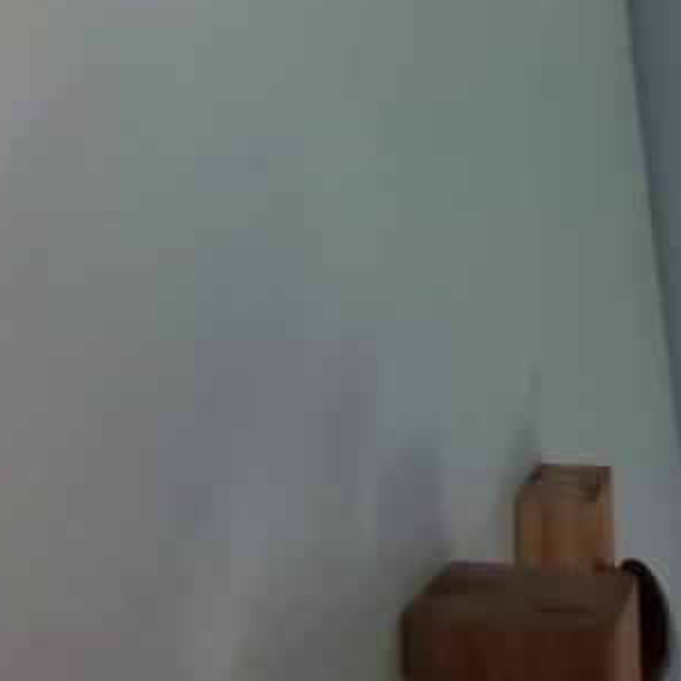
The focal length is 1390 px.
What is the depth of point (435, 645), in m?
0.196
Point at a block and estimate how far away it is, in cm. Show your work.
Pixel: (501, 634)
Endpoints: (403, 633), (638, 633)
Size in the image = 638 − 403 = 235 px
True size ≈ 3.3 cm
Distance = focal length × true size ÷ size in the image = 1390 × 3.3 ÷ 235 = 19.5 cm
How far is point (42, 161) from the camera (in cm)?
11.4
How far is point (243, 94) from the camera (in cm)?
15.5
